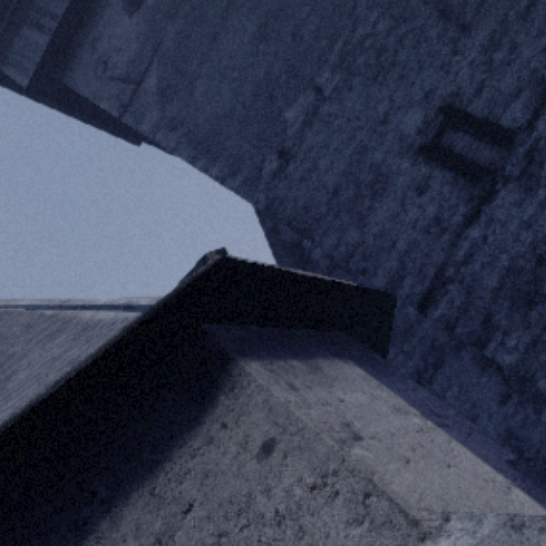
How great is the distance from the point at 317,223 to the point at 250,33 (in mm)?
2841

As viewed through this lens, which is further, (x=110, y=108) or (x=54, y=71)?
(x=54, y=71)

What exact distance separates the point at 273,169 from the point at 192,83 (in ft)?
6.43

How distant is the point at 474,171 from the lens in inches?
243

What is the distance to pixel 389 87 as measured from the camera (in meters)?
6.74

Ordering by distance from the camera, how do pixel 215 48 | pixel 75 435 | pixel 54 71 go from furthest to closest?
pixel 54 71
pixel 215 48
pixel 75 435

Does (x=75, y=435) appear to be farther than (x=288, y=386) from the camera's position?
No

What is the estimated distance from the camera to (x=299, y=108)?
734 cm

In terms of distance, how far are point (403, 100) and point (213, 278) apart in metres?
3.36

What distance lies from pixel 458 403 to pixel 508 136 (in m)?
3.97

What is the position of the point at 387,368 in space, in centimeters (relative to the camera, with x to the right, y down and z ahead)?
(126, 102, 691)

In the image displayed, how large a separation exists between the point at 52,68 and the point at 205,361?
7.20m

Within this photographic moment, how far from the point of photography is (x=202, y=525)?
402cm

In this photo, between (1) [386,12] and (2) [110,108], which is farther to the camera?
(2) [110,108]

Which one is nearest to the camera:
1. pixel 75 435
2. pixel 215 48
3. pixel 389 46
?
pixel 75 435

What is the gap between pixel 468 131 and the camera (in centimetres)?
624

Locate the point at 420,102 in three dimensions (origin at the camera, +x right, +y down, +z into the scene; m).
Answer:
(1.59, -1.88, 6.54)

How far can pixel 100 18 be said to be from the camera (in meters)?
9.50

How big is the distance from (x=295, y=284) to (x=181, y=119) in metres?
3.83

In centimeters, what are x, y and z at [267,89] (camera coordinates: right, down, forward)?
(-8, -237, 763)

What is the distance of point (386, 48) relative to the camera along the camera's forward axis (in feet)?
22.4

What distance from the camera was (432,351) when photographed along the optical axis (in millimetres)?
8762

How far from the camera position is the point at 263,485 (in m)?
4.14
